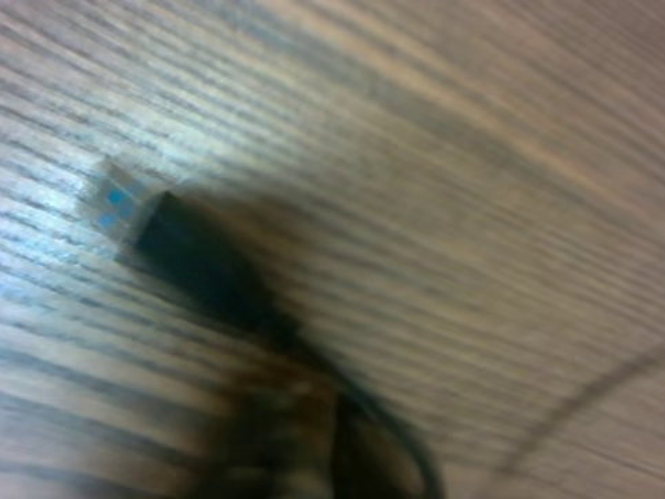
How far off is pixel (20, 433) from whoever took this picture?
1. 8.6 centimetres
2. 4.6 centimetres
1
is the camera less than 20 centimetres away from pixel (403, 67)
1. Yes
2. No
1
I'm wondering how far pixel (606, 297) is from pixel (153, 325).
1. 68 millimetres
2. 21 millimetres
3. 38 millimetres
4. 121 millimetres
4
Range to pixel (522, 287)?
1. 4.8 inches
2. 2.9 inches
1
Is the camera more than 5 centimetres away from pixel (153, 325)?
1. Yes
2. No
1
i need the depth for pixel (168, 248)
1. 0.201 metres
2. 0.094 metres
2
